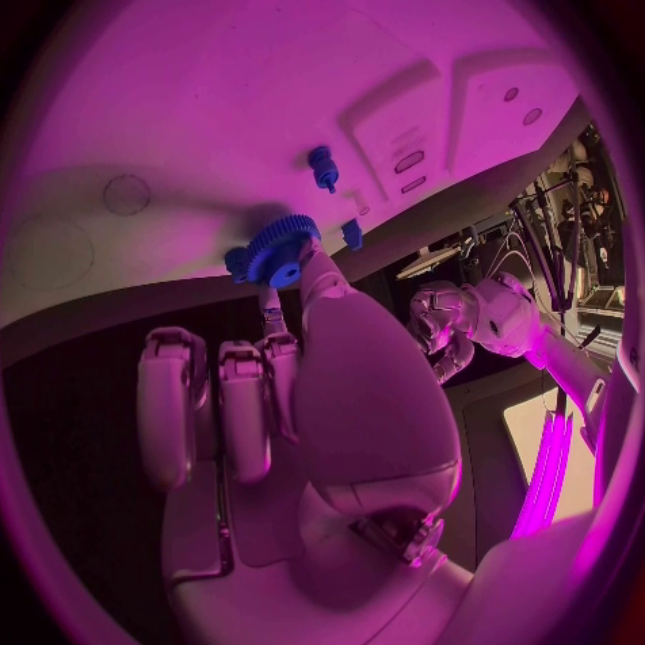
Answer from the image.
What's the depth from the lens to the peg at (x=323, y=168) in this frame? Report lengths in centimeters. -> 8.7 cm
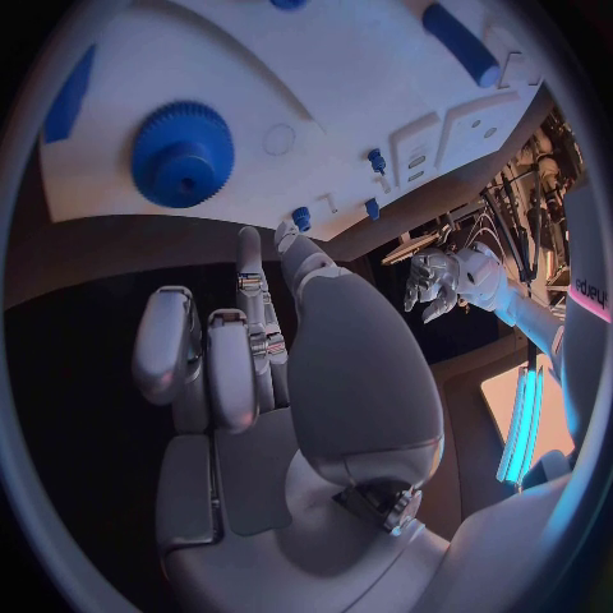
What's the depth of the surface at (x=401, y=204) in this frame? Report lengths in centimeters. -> 30.5 cm
